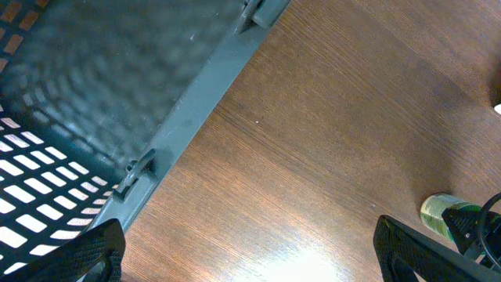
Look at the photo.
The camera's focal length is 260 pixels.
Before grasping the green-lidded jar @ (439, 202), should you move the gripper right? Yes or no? yes
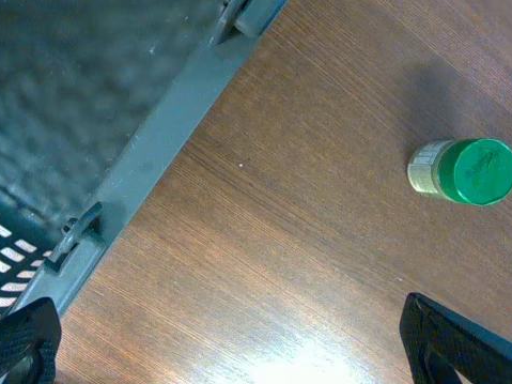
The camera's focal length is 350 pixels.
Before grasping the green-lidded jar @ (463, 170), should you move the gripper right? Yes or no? yes
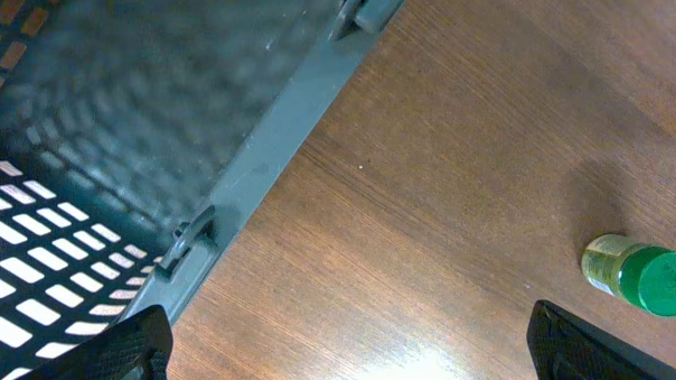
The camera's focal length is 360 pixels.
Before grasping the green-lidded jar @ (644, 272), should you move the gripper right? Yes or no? yes
